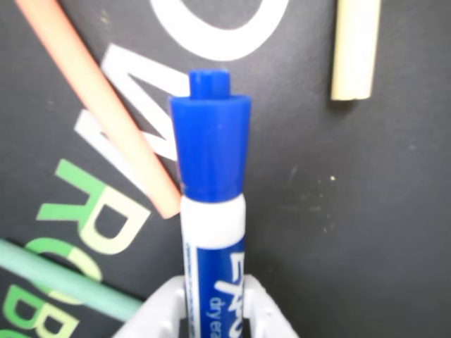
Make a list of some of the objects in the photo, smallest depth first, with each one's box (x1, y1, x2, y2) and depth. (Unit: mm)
- orange chalk stick: [16, 0, 180, 218], 67 mm
- green chalk stick: [0, 239, 142, 322], 105 mm

